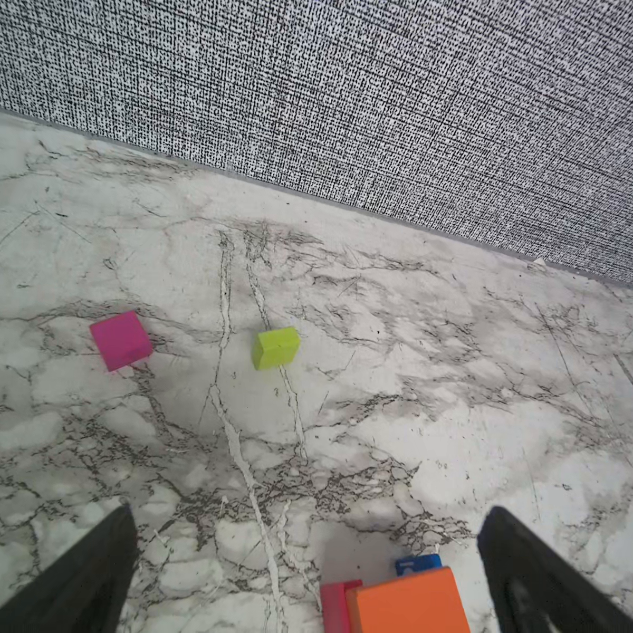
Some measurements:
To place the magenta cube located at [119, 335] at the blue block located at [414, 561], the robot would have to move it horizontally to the right in the image.
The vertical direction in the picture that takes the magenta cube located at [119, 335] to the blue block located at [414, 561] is down.
